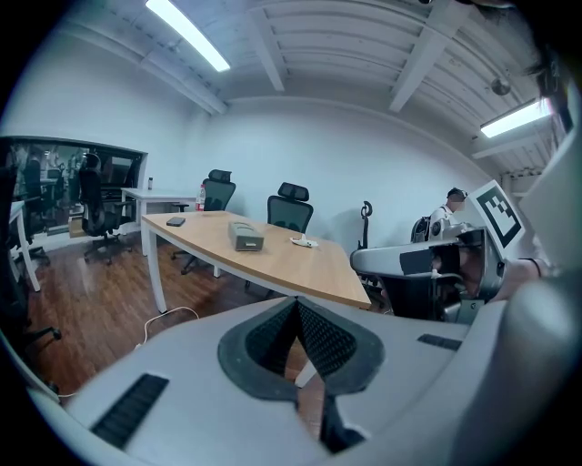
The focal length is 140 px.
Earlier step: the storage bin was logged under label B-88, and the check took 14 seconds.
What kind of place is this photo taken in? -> It is an indoor office or lab-like room with white walls and a wooden-looking floor.
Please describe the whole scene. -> A table with a light wood top stands in a white-walled room, with a grey box-like object and a few smaller items on it. Dark office chairs are placed around the room, and a person is partly visible on the right near some white equipment. Long bright lights are mounted on the ceiling.
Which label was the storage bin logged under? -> The storage bin was logged under label B-88.
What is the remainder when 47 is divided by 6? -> The remainder is 5, because 6 times 7 is 42 and 47 minus 42 is 5.
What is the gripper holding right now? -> Nothing, it is empty.
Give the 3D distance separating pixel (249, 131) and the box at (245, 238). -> 2266 mm.
